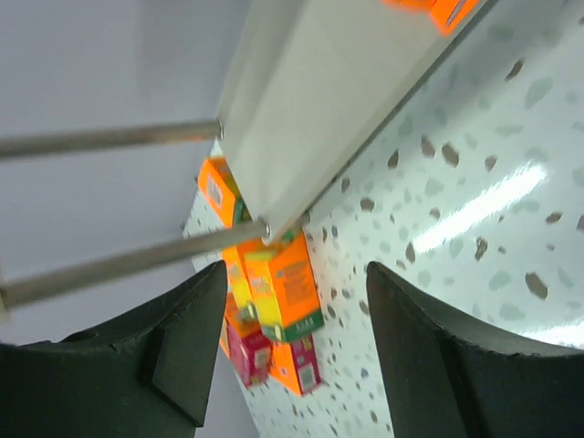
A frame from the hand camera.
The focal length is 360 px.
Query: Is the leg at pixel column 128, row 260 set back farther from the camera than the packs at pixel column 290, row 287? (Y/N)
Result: N
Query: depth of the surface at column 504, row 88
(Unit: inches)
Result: 9.9 inches
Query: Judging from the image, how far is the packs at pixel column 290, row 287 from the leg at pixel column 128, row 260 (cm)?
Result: 20.9 centimetres
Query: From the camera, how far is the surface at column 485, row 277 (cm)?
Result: 29.6 centimetres
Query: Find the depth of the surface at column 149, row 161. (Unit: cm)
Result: 67.9 centimetres
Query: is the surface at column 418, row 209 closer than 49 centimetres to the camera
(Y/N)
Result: Y
